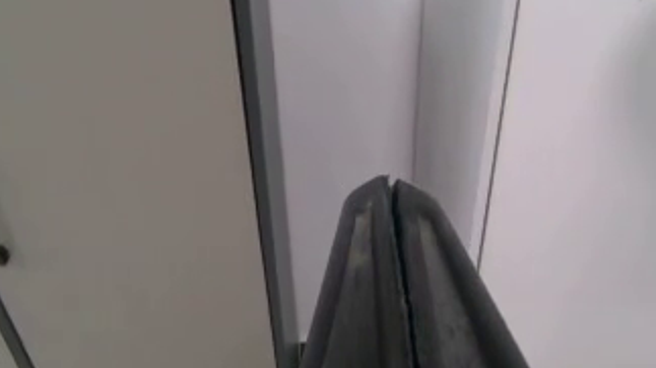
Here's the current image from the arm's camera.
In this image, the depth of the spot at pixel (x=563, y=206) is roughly 54.5 centimeters.
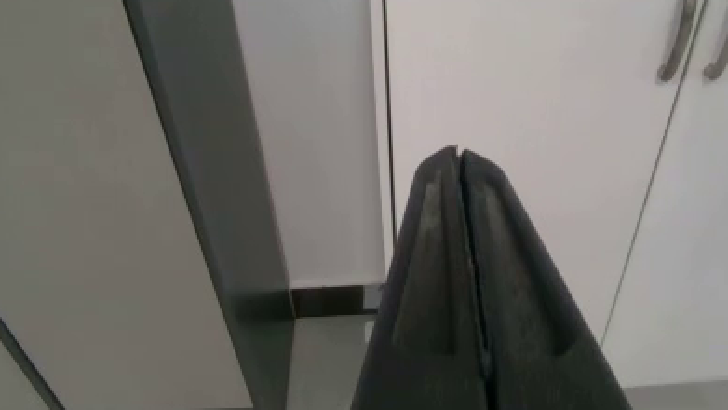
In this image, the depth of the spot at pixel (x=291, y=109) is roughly 81.0 centimeters.
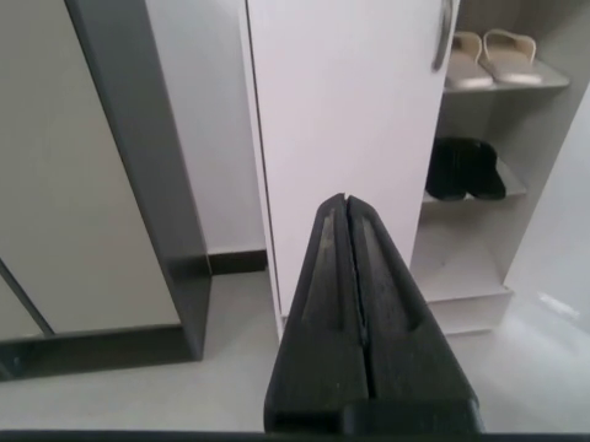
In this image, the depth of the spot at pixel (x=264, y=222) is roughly 60.5 centimeters.
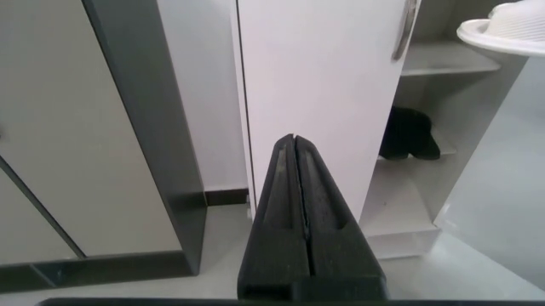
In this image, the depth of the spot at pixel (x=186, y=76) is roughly 67.7 centimeters.
